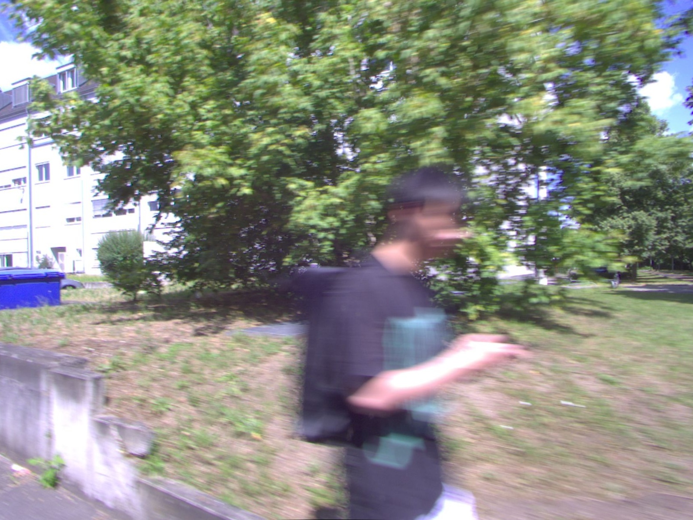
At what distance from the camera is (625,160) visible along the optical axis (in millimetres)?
5447

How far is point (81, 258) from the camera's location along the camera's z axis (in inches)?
1107

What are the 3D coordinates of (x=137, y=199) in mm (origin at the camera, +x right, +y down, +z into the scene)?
(-3563, -981, 7107)

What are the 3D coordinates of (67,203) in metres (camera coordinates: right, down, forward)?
(-19.52, -3.79, 28.96)

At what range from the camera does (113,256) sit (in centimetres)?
1942

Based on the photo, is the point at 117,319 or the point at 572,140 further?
the point at 117,319

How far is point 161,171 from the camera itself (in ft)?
22.7

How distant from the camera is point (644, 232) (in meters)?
30.0

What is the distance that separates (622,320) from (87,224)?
100ft

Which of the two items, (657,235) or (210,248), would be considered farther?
(657,235)

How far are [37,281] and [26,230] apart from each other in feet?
98.7

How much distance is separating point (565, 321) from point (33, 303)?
875 cm

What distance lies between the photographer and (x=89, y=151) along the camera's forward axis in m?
5.20

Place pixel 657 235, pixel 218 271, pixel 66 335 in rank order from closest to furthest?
pixel 66 335 < pixel 218 271 < pixel 657 235

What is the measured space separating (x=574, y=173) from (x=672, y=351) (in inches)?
106

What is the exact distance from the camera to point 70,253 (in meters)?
27.9

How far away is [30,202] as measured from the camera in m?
30.7

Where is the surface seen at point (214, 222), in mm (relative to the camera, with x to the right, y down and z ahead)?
(-1758, -484, 5580)

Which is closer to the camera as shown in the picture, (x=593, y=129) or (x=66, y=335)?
(x=593, y=129)

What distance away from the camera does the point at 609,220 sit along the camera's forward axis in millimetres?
31440

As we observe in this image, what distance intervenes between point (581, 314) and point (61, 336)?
253 inches

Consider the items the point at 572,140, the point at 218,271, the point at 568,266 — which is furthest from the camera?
the point at 218,271

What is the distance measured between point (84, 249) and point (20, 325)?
1075 inches
